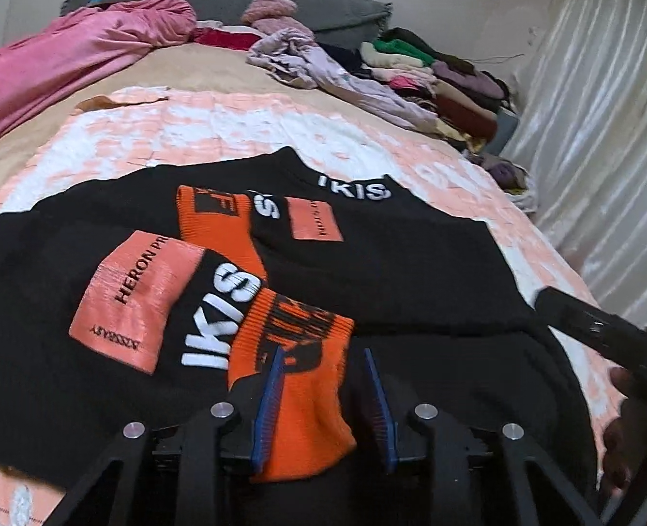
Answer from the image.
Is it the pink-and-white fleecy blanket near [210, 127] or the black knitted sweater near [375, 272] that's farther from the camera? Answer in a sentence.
It's the pink-and-white fleecy blanket.
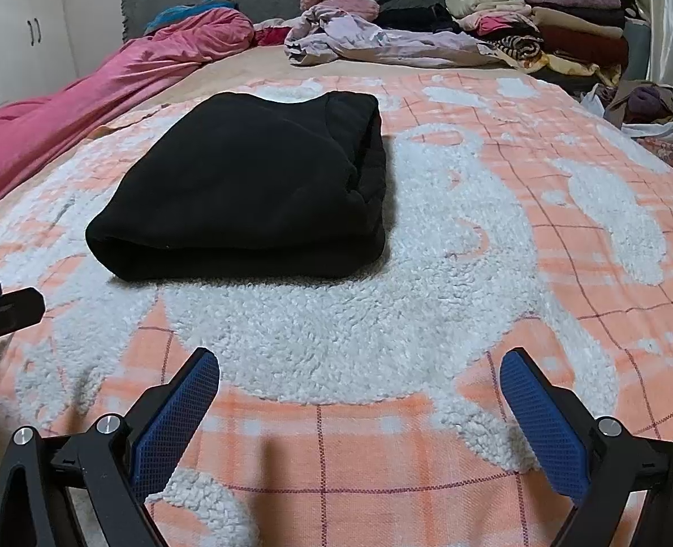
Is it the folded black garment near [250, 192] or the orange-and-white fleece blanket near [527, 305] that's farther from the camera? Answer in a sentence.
It's the folded black garment.
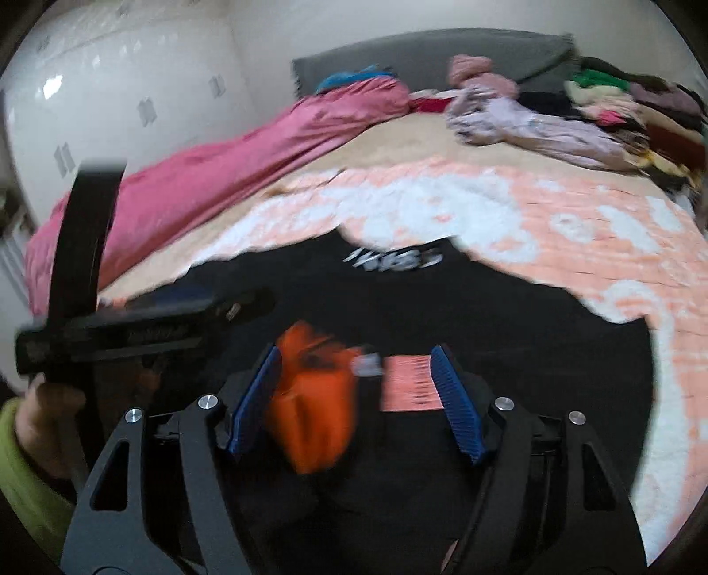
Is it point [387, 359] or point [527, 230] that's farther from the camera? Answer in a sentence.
It's point [527, 230].
